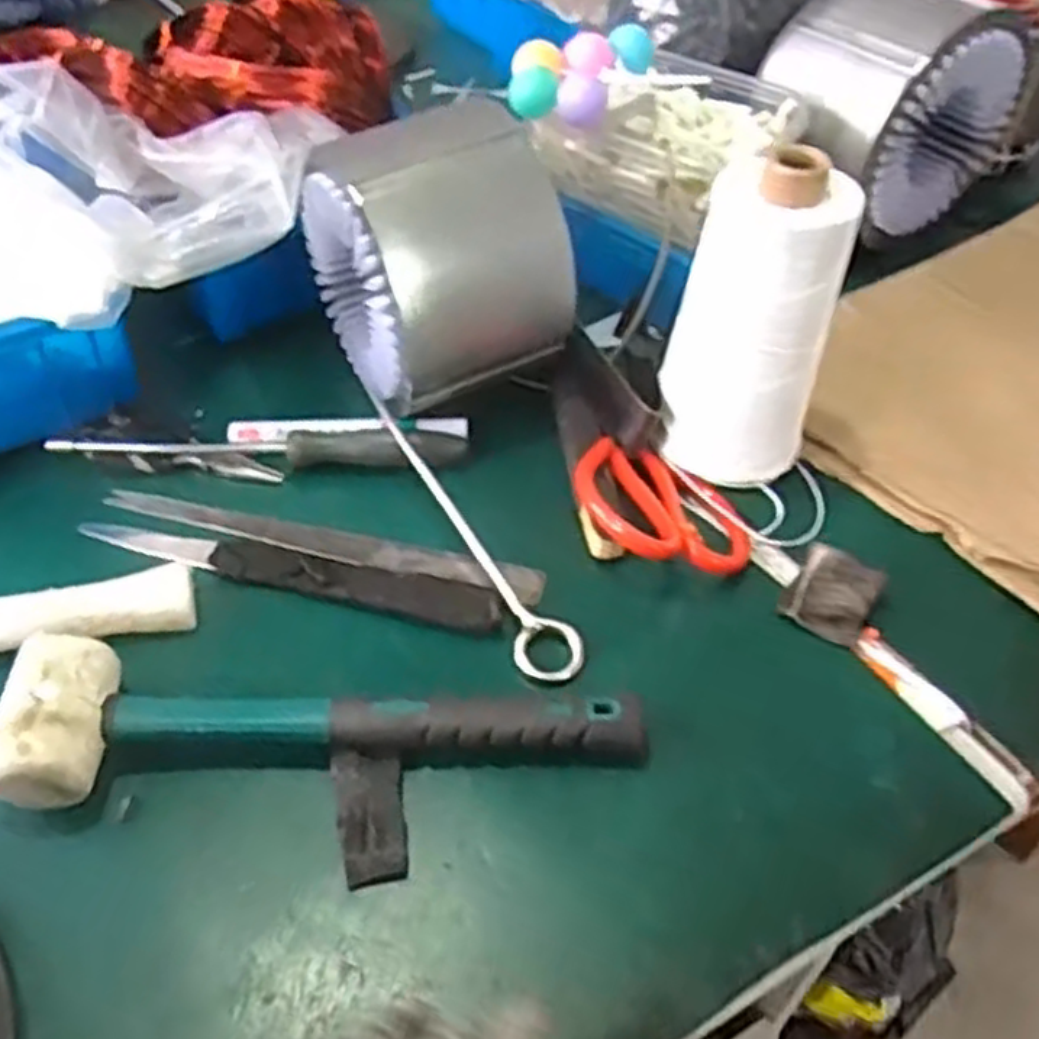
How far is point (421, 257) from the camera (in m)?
0.520
